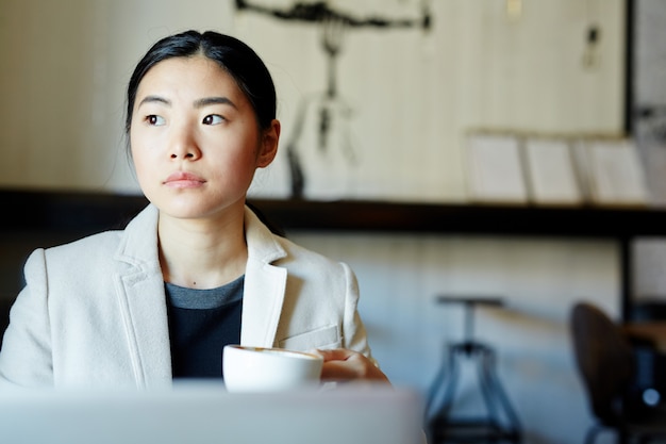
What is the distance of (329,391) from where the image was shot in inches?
17.2

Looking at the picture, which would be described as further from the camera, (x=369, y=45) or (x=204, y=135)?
(x=369, y=45)

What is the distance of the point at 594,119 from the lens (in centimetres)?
421

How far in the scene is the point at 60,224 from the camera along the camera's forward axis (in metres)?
3.22

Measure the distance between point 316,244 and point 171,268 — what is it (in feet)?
9.60

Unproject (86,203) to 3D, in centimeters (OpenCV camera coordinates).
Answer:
(-90, -7, 323)

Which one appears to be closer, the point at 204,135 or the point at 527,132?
the point at 204,135

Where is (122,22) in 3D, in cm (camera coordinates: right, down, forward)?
(-90, -85, 381)

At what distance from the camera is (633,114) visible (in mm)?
4230

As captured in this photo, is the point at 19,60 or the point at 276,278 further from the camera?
the point at 19,60

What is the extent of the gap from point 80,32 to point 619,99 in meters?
2.50

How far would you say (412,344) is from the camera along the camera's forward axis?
4.07m

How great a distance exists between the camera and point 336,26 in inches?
157

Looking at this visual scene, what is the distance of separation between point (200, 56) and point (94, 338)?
1.05 ft

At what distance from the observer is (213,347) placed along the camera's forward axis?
3.26 feet

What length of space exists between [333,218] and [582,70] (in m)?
1.56

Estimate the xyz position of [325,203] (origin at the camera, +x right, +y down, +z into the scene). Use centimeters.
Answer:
(-3, -7, 349)

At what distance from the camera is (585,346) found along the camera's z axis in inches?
117

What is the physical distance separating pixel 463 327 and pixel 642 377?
4.43 feet

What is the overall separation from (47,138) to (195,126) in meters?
2.99

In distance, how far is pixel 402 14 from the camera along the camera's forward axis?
405 cm
